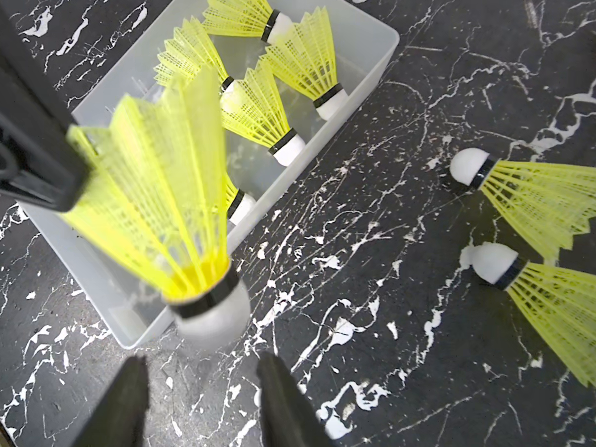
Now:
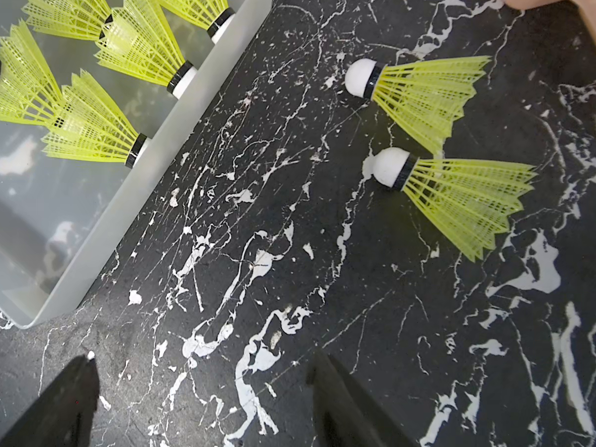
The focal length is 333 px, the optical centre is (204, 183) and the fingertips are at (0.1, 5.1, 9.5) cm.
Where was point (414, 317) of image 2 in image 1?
[505, 426]
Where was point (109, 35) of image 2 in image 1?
[225, 99]
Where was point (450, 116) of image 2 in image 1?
[571, 227]
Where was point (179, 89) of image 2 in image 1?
[284, 155]
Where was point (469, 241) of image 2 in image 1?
[583, 364]
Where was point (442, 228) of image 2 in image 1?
[549, 340]
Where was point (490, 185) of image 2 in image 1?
out of view
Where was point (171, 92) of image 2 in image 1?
[272, 153]
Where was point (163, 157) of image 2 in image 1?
[258, 213]
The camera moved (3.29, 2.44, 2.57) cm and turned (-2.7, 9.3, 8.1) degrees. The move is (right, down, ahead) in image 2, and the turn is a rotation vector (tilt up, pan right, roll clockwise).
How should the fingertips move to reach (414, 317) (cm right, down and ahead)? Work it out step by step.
Match in image 1: (505, 426)
Lens distortion: small, but non-square pixels can throw off triangulation
Depth by eye ~ 23.1 cm
Right of the camera ~ 14.7 cm
Down from the camera ~ 8.7 cm
From the fingertips = (right, down, depth) - fingertips = (14.7, 8.7, 23.1) - (0.1, 5.1, 9.5) = (14.6, 3.6, 13.6) cm
Between the fingers? no
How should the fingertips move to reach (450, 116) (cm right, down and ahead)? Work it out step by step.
Match in image 1: (571, 227)
Lens distortion: small, but non-square pixels can throw off triangulation
Depth by eye ~ 20.3 cm
Right of the camera ~ 15.1 cm
Down from the camera ~ -3.8 cm
From the fingertips = (right, down, depth) - fingertips = (15.1, -3.8, 20.3) - (0.1, 5.1, 9.5) = (15.0, -8.9, 10.8) cm
Between the fingers? no
